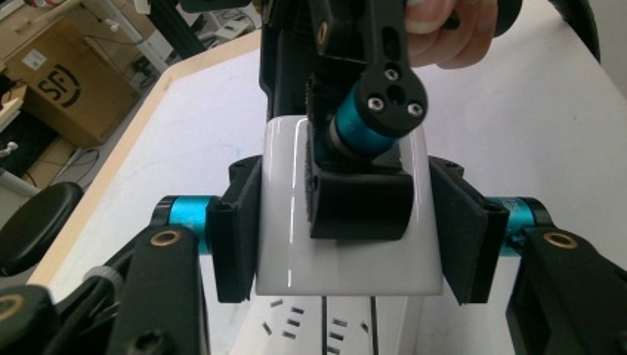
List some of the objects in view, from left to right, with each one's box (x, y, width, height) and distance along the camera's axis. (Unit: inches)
black round stool: [0, 182, 83, 95], 36.3 in
brown cardboard box: [4, 19, 134, 129], 88.6 in
white power strip: [214, 19, 37, 22], 93.7 in
white power strip: [231, 296, 190, 59], 6.7 in

